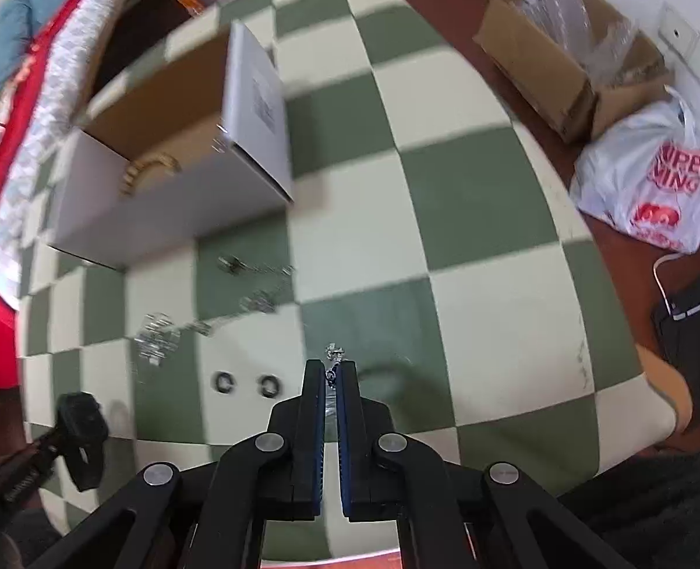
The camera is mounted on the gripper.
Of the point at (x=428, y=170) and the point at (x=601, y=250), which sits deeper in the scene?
the point at (x=601, y=250)
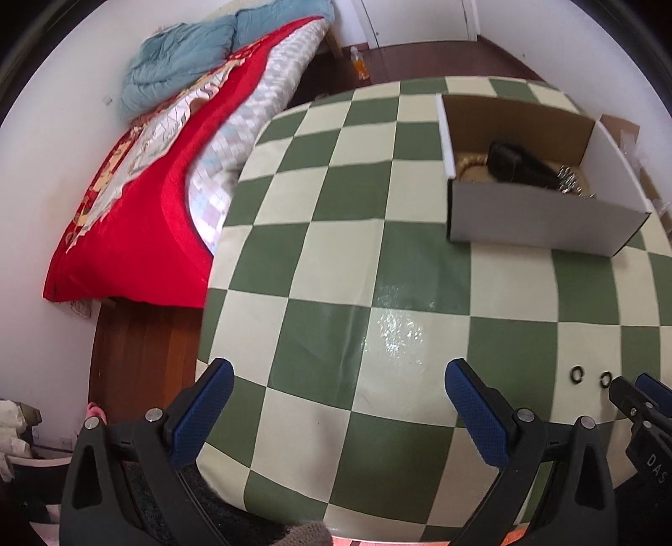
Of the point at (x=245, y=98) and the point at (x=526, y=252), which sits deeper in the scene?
the point at (x=245, y=98)
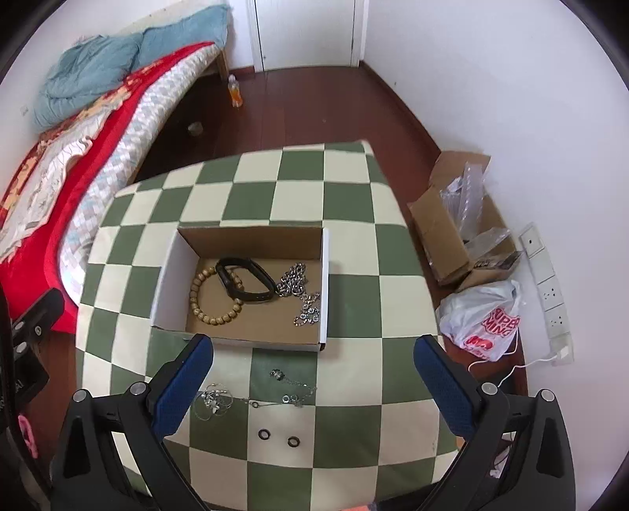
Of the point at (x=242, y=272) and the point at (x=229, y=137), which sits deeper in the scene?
the point at (x=229, y=137)
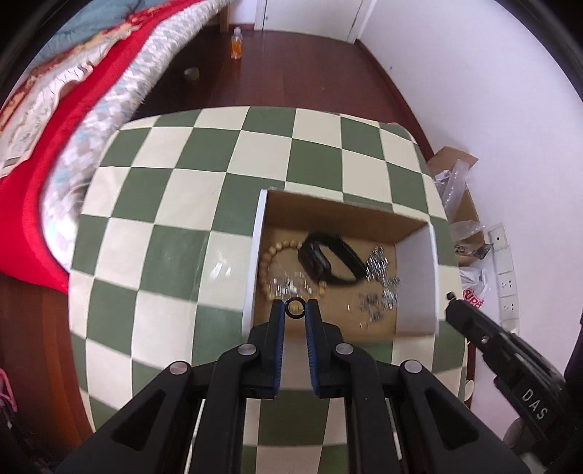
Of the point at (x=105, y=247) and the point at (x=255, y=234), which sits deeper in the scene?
the point at (x=105, y=247)
